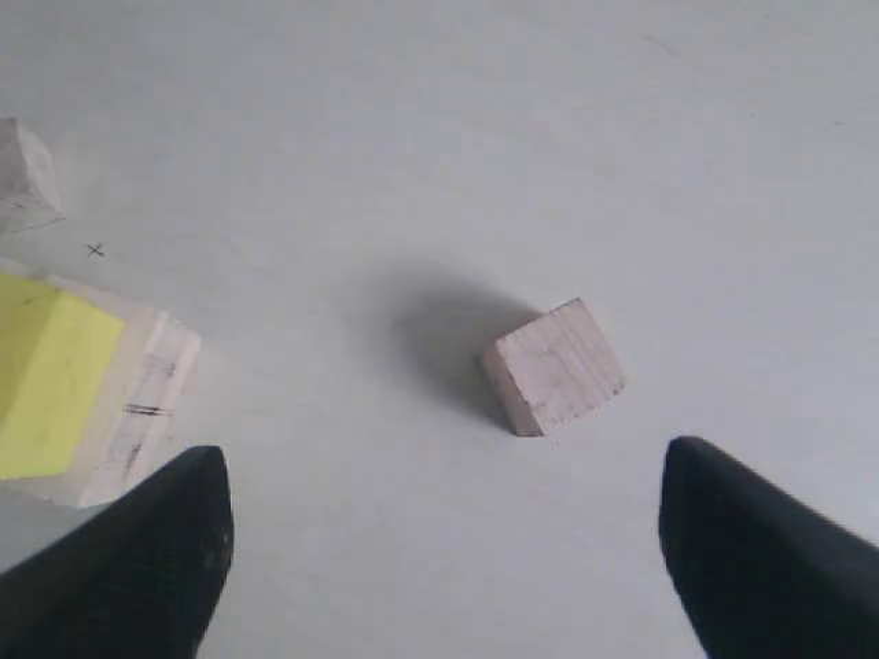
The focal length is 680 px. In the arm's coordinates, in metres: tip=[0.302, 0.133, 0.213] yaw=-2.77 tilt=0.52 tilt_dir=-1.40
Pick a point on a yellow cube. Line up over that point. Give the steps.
Yellow cube: at (56, 337)
Spot straight below the gripper: (378, 433)
Error right in the picture ≈ -0.108 m
Error up in the picture ≈ 0.035 m
Picture right, in the arm's axes = (cos(yaw), sin(yaw)) = (cos(-2.77), sin(-2.77)) = (-0.932, -0.363)
Picture up, in the arm's axes = (-sin(yaw), cos(yaw)) = (0.363, -0.932)
Move = error right × picture right + error up × picture up = -0.108 × (-0.932, -0.363) + 0.035 × (0.363, -0.932) = (0.113, 0.007) m
New position = tip + move = (0.302, 0.133) + (0.113, 0.007) = (0.415, 0.140) m
Length of the move = √(0.113² + 0.007²) = 0.113 m
Lined up before the move (within 0.02 m)? 0.113 ≥ 0.02, so no
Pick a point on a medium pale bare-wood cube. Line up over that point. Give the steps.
Medium pale bare-wood cube: at (554, 370)
Spot straight below the gripper: (378, 433)
Error right in the picture ≈ 0.078 m
Error up in the picture ≈ 0.033 m
Picture right, in the arm's axes = (cos(yaw), sin(yaw)) = (cos(-2.77), sin(-2.77)) = (-0.932, -0.363)
Picture up, in the arm's axes = (-sin(yaw), cos(yaw)) = (0.363, -0.932)
Move = error right × picture right + error up × picture up = 0.078 × (-0.932, -0.363) + 0.033 × (0.363, -0.932) = (-0.061, -0.059) m
New position = tip + move = (0.302, 0.133) + (-0.061, -0.059) = (0.241, 0.074) m
Length of the move = √((-0.061)² + (-0.059)²) = 0.085 m
Lined up before the move (within 0.02 m)? 0.085 ≥ 0.02, so no
